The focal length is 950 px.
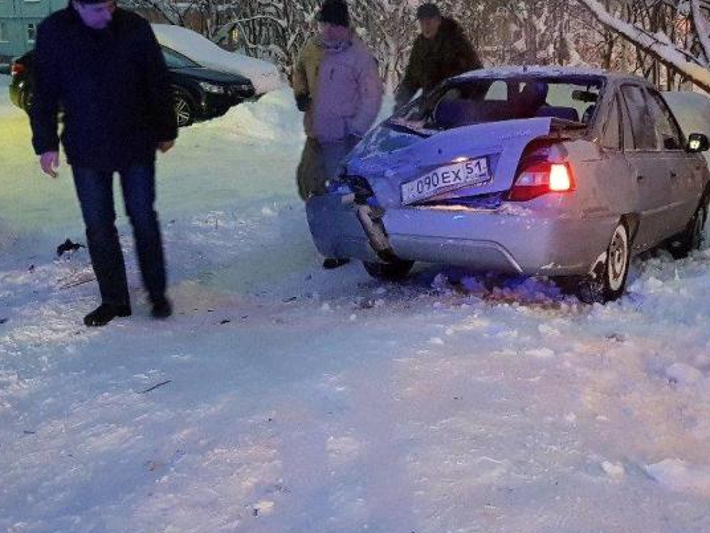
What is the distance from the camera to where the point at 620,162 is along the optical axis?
5.64m

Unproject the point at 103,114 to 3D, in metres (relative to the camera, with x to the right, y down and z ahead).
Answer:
(-1.25, -0.76, 4.89)

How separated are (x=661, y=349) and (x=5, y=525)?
9.00 feet

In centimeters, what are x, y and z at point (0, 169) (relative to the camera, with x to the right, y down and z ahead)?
(-419, -115, 1170)

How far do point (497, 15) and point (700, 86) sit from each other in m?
21.2

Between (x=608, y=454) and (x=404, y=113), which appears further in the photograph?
(x=404, y=113)

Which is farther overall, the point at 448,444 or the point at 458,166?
the point at 458,166

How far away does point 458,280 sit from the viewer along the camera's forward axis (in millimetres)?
6013

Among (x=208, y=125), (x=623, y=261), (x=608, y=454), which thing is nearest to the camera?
(x=608, y=454)

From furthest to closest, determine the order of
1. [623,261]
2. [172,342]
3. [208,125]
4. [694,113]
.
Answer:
[208,125] → [694,113] → [623,261] → [172,342]

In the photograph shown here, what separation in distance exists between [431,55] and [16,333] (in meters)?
4.37

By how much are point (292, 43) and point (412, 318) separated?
2533 centimetres

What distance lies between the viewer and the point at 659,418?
11.4 feet

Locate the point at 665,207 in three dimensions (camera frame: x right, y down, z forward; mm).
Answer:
(2102, -401, 6310)

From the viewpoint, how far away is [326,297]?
5.89m

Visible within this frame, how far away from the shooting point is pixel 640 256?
263 inches

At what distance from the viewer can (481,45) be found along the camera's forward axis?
29.8m

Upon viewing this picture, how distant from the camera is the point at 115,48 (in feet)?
15.9

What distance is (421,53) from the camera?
797cm

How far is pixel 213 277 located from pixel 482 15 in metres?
23.7

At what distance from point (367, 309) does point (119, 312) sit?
4.35 feet

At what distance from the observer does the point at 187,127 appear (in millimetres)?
14455

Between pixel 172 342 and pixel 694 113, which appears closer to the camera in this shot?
pixel 172 342
